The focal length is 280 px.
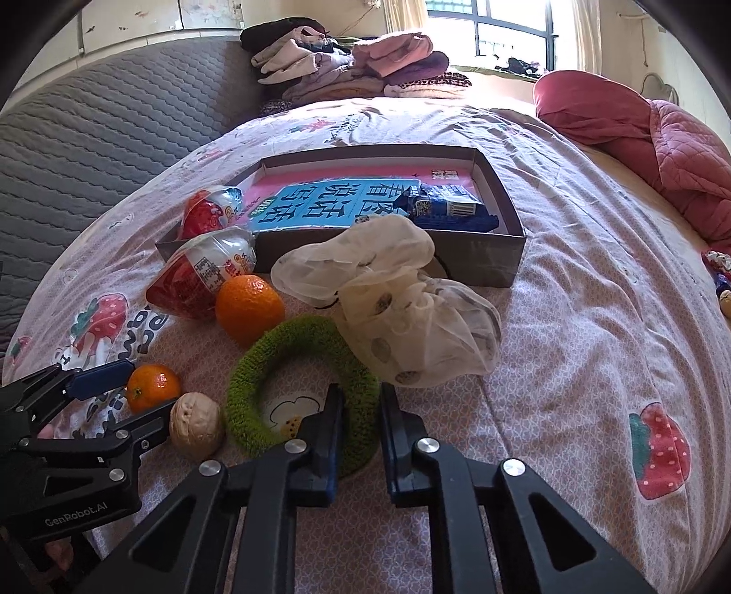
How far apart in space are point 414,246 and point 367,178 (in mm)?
247

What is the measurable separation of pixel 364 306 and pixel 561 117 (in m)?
0.86

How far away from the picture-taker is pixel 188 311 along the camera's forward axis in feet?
0.47

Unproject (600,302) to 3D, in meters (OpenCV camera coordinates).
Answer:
(0.167, -0.013, 0.145)

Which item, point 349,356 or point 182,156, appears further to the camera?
point 182,156

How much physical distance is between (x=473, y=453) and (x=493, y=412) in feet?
0.07

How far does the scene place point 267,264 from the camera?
7.50 inches

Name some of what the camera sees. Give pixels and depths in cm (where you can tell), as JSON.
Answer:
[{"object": "walnut", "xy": [197, 425], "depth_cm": 10.7}, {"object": "green knitted ring", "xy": [256, 366]}, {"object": "bed", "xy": [571, 274], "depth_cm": 16.0}]

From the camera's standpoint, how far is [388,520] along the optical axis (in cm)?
9.2

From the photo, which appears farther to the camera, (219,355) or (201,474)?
(219,355)

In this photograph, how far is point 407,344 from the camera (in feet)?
0.30

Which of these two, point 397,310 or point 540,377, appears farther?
point 540,377

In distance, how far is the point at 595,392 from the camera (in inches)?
4.08

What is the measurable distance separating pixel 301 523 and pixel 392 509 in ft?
0.13

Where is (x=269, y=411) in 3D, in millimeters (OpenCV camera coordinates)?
(-45, 45, 127)

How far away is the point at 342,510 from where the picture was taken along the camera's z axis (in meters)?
0.10

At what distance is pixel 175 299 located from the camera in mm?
135

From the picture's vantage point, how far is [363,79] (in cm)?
91.3
